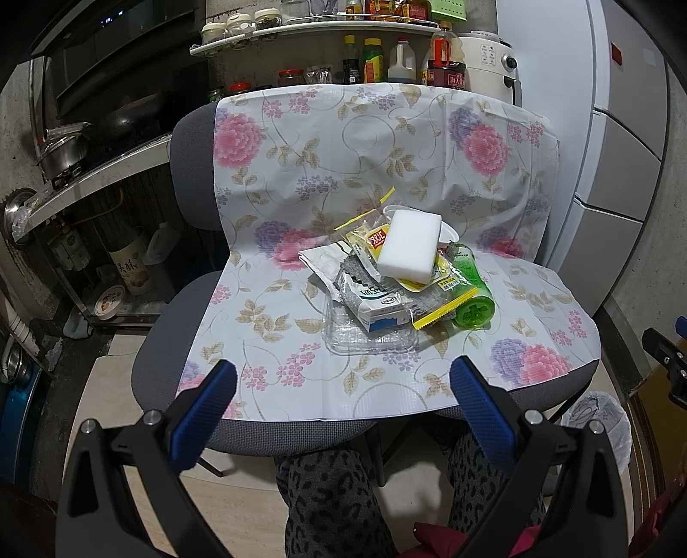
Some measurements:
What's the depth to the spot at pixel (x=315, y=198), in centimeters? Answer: The spot at pixel (x=315, y=198) sits about 47.0 centimeters away.
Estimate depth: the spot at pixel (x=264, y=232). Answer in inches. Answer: The depth is 20.5 inches.
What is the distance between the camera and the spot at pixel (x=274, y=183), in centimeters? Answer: I'd say 45.1 centimeters.
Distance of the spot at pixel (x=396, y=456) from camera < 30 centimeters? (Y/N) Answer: N
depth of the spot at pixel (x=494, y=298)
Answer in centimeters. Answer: About 43.3 centimeters from the camera.
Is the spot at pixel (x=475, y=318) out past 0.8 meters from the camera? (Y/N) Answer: N
